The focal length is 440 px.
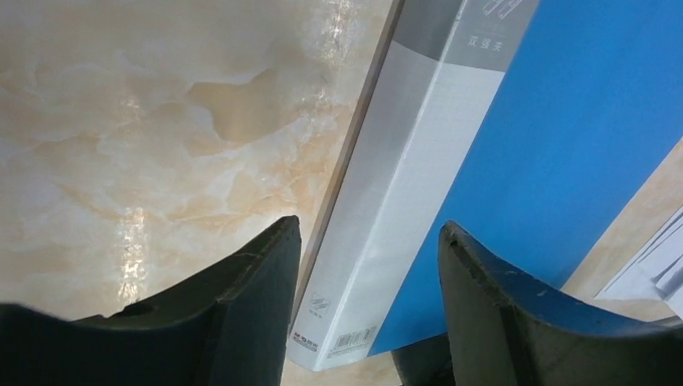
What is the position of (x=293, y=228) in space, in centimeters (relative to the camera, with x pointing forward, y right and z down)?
(13.7, -1.5, 1.1)

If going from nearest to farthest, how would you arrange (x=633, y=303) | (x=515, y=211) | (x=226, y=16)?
(x=226, y=16)
(x=515, y=211)
(x=633, y=303)

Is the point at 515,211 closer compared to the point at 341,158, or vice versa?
the point at 341,158

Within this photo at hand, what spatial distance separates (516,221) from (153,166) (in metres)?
0.206

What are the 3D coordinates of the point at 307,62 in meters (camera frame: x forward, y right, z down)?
(0.159, -0.012, -0.048)

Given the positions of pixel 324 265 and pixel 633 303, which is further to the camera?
pixel 633 303

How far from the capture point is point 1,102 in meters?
0.134

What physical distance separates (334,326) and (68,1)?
7.20 inches

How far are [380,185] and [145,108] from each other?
0.095 m

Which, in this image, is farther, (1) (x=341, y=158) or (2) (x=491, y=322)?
(1) (x=341, y=158)

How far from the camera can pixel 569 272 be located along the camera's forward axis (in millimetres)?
352

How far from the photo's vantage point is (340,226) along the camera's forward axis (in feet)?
0.686

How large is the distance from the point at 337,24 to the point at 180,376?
128mm

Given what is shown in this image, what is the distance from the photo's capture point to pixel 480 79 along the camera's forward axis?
16.6cm

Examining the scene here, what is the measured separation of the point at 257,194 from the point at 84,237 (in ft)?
0.221

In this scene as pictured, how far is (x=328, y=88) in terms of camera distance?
169 mm

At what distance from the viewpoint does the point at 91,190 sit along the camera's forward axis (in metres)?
0.162

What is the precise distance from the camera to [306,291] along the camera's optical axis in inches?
9.41

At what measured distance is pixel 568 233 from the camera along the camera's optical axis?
0.306 m

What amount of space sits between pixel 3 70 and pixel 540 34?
7.63 inches

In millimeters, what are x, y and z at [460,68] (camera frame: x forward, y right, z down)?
(159, 45, -47)

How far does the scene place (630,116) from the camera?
0.807 feet

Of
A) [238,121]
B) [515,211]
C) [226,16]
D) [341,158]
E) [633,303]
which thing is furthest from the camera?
[633,303]
